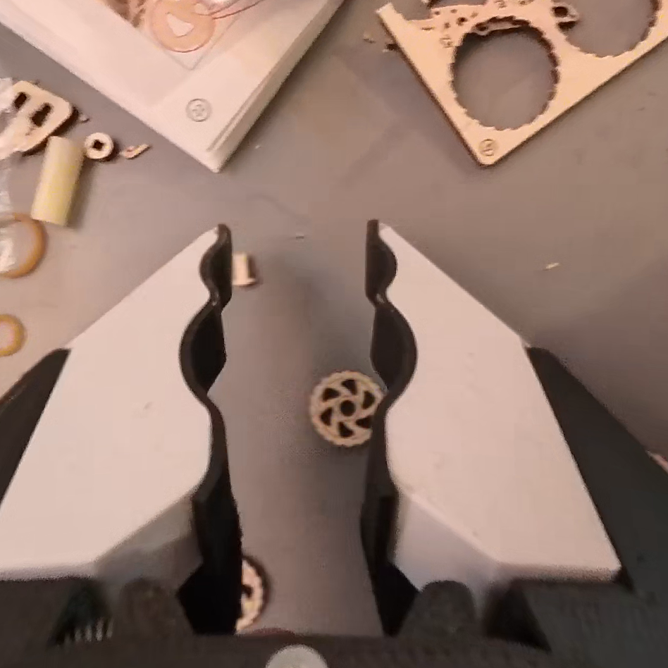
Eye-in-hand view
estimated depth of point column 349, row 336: 17.1 centimetres
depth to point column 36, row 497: 6.9 centimetres
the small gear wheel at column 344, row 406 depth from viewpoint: 17.0 centimetres
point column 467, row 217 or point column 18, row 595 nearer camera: point column 18, row 595
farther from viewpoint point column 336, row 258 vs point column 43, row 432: point column 336, row 258
